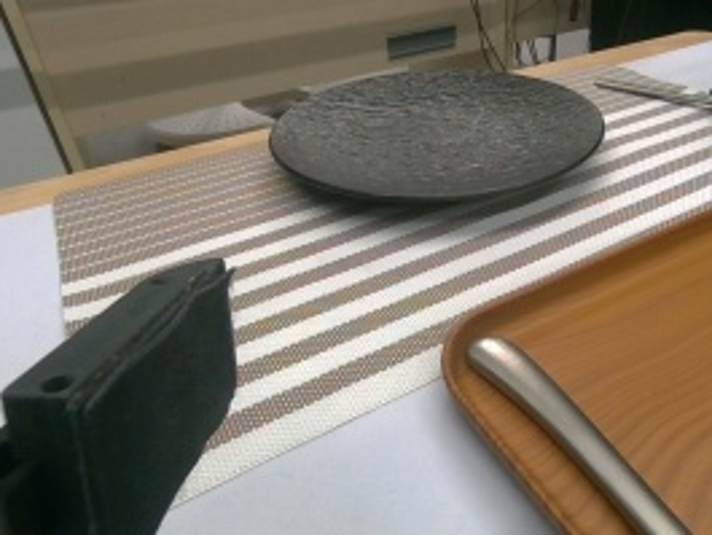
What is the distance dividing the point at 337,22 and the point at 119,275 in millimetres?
1284

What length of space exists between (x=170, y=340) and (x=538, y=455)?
0.450ft

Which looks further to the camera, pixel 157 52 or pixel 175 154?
pixel 157 52

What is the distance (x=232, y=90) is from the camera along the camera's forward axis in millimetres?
1420

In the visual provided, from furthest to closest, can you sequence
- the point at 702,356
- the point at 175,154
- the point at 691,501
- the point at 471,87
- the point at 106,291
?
the point at 175,154 → the point at 471,87 → the point at 106,291 → the point at 702,356 → the point at 691,501

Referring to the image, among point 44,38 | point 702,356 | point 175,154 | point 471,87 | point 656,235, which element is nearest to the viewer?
point 702,356

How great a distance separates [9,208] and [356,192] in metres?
0.256

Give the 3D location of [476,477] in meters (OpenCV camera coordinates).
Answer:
(0.038, 0.065, 0.179)

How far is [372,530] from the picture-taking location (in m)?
0.169

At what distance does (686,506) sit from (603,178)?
0.694 feet

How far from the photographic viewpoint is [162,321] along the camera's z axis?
7.8cm

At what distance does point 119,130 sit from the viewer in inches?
53.66

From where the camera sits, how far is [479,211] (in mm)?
308

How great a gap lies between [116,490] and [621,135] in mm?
381

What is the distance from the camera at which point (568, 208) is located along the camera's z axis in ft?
0.982

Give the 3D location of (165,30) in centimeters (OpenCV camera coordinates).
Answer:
(-40.4, -50.9, 129.4)

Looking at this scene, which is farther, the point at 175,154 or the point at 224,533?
the point at 175,154

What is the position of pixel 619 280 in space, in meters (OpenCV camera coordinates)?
(0.114, 0.006, 0.241)

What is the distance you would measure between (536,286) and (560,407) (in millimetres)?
59

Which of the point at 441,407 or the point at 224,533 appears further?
the point at 441,407

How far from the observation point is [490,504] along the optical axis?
0.170 metres

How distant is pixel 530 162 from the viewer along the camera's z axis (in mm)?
325

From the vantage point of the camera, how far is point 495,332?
0.734ft
